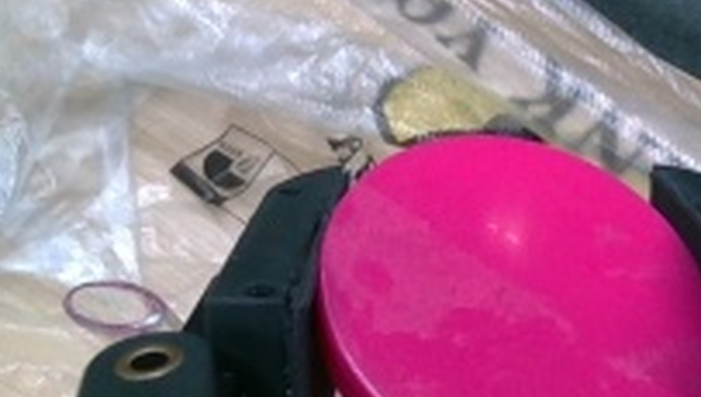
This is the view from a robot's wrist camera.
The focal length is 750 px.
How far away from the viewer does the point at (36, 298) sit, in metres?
0.22 m
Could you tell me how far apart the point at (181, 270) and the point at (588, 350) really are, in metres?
0.18 m
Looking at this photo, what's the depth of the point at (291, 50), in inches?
9 in
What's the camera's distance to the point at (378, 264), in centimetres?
8 cm
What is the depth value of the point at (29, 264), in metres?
0.23 m
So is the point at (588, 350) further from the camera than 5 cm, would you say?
Yes
